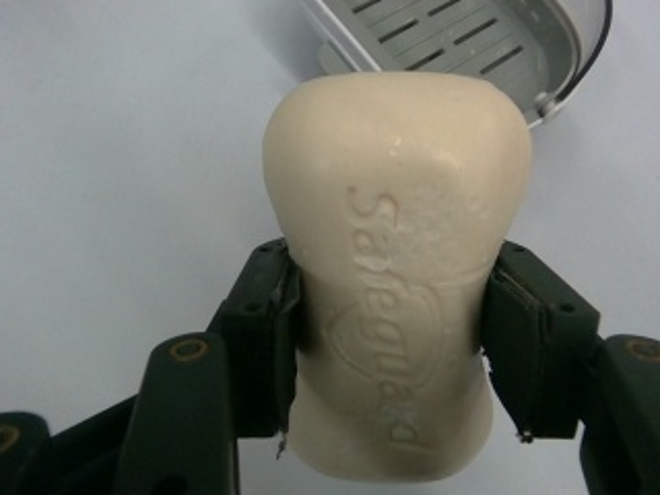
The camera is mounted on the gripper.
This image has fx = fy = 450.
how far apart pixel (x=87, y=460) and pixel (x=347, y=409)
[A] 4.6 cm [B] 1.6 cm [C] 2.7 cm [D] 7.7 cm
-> A
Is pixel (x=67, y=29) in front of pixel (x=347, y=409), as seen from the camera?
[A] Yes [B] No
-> B
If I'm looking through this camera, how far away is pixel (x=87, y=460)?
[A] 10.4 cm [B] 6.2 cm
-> B
